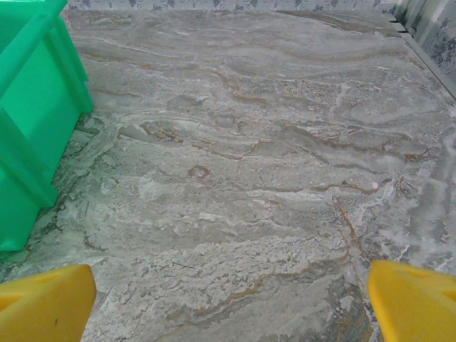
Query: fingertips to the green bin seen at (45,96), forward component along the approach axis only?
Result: 4.4 inches
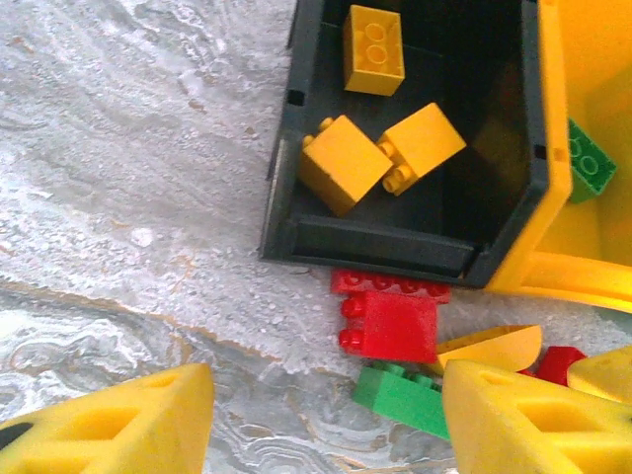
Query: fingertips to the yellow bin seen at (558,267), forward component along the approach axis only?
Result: 4.3 inches
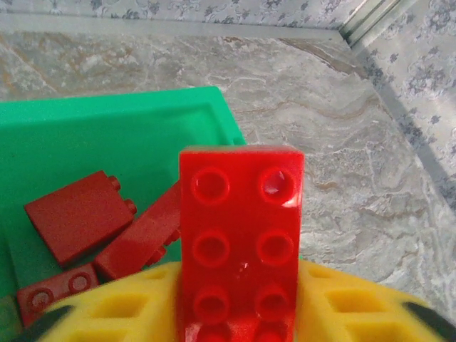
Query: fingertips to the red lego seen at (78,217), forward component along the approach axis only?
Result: 1.5 inches
